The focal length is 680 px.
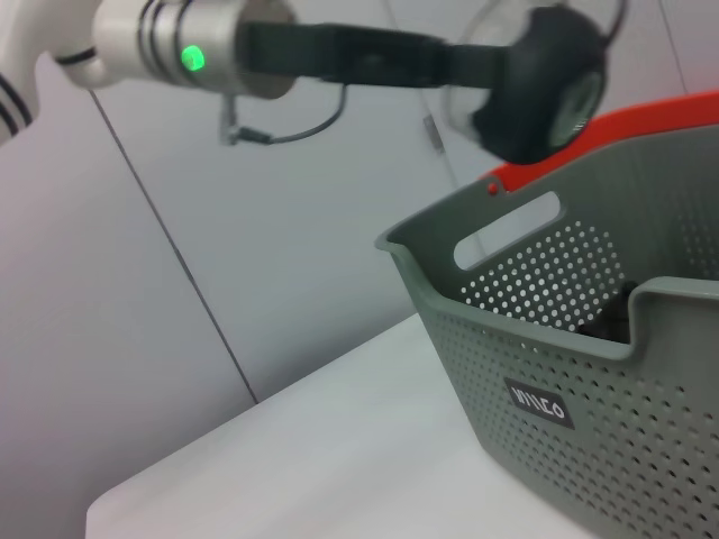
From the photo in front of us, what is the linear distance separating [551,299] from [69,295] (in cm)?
55.2

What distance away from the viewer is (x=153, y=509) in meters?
0.706

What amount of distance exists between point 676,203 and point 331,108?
0.442m

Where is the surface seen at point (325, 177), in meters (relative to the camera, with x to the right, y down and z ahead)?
(-0.052, -0.121, 0.866)

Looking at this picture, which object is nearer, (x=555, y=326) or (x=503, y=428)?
(x=503, y=428)

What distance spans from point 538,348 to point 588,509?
0.395 ft

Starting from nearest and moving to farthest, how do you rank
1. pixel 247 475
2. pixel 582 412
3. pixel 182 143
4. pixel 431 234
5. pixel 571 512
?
pixel 582 412 < pixel 571 512 < pixel 431 234 < pixel 247 475 < pixel 182 143

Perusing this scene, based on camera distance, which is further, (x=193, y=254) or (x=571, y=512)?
(x=193, y=254)

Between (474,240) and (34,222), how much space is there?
1.813ft

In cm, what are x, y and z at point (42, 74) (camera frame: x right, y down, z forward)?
(-35.6, -21.8, 75.5)

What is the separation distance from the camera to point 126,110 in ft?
2.574

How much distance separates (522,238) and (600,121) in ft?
0.380

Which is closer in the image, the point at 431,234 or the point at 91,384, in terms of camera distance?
the point at 431,234

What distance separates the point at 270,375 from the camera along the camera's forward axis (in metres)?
0.892

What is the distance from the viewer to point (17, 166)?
30.19 inches

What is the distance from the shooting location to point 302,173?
857mm

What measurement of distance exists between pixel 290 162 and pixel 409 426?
380 millimetres

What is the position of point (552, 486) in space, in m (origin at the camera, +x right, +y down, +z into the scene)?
(0.119, 0.137, 0.440)

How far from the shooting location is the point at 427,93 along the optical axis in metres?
0.879

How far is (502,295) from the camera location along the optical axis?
1.876 ft

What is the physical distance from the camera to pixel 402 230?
0.526 m

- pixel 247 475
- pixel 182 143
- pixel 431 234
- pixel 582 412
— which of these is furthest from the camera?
pixel 182 143

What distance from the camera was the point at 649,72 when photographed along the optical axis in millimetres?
564
